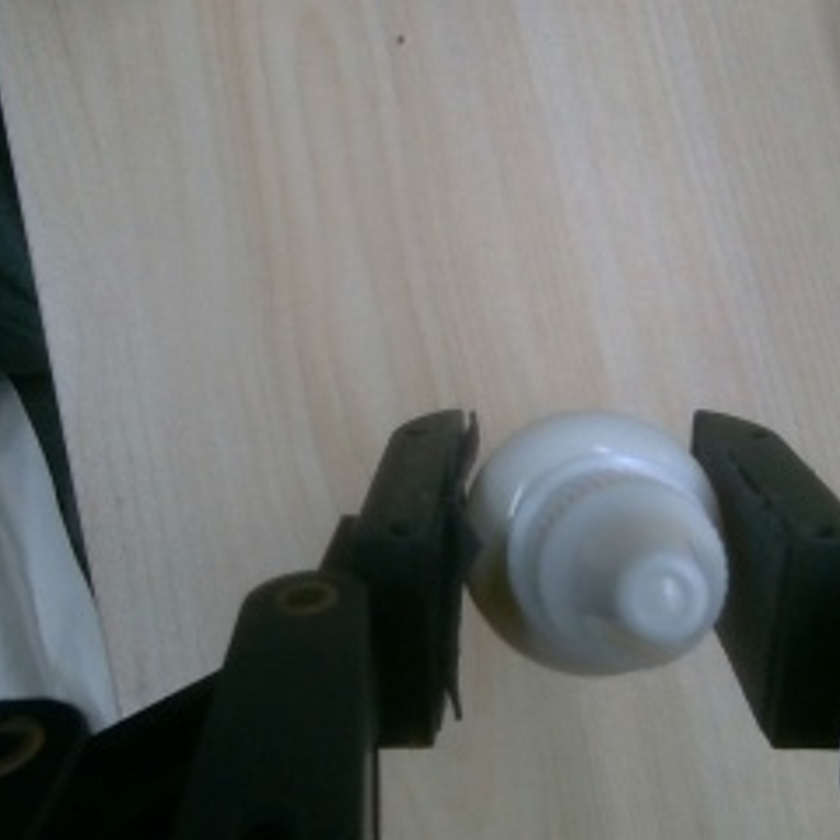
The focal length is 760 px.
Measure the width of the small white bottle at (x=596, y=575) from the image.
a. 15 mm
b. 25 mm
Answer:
b
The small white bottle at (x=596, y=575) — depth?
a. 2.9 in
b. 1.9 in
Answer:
a
